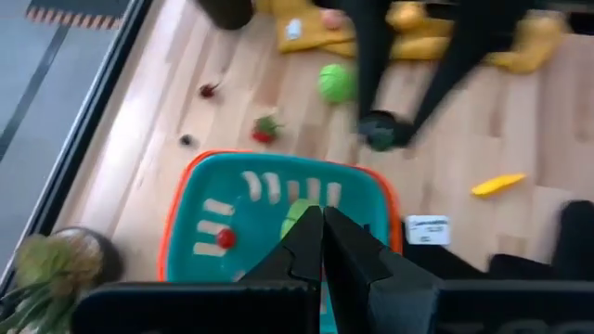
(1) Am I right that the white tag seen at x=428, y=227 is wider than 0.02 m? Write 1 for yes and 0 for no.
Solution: 1
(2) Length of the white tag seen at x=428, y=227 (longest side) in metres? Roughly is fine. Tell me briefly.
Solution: About 0.05 m, I think.
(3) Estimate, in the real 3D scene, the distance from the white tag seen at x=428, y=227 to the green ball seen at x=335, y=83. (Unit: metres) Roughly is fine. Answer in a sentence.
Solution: I'd say 0.22 m.
